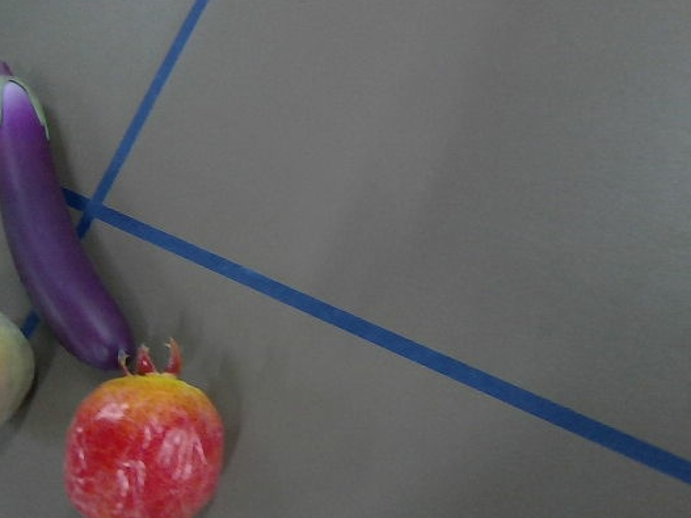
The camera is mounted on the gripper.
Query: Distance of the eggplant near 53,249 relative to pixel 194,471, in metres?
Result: roughly 0.168m
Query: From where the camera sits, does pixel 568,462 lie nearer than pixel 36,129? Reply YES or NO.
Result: YES
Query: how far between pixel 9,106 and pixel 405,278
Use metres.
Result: roughly 0.293m
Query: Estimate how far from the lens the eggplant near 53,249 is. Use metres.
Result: roughly 0.376m
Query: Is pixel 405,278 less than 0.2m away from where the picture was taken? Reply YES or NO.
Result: NO
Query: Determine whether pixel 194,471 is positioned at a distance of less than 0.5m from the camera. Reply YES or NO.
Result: YES
